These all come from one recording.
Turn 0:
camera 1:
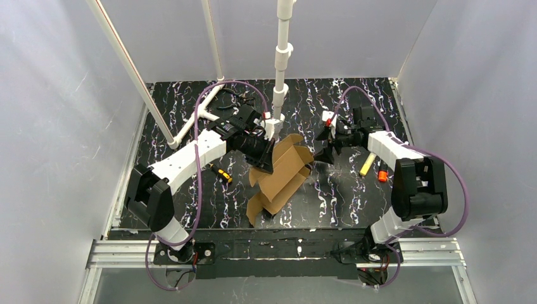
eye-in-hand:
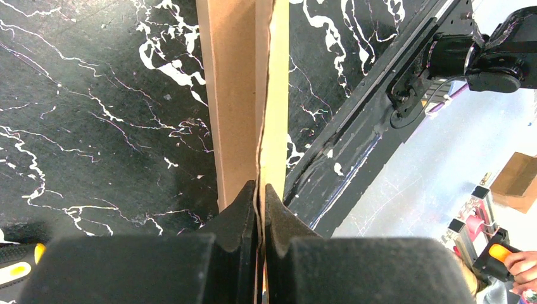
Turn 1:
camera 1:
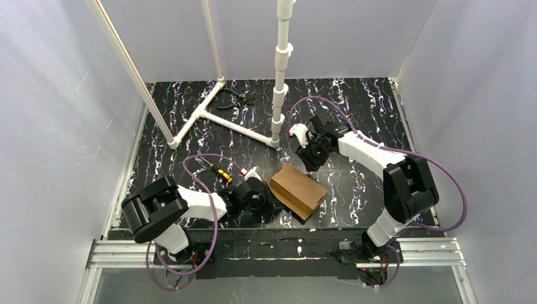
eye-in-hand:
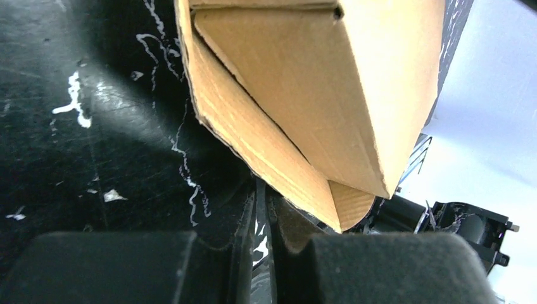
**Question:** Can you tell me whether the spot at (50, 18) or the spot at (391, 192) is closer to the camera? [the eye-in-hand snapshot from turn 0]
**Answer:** spot at (50, 18)

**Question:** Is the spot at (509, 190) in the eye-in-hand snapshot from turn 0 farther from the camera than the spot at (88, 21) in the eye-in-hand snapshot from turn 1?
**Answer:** Yes

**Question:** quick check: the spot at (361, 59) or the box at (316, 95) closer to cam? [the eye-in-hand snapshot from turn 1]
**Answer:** spot at (361, 59)

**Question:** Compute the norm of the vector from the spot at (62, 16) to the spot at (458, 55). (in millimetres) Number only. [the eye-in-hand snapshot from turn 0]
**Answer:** 440

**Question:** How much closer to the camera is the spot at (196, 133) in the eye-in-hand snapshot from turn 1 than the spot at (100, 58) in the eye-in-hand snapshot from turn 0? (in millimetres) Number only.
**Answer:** 93

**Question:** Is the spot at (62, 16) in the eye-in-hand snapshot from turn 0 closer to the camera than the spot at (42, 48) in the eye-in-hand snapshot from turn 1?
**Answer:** No

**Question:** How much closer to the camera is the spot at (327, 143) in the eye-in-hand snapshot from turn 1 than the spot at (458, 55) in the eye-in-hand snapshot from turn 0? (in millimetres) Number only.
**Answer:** 228

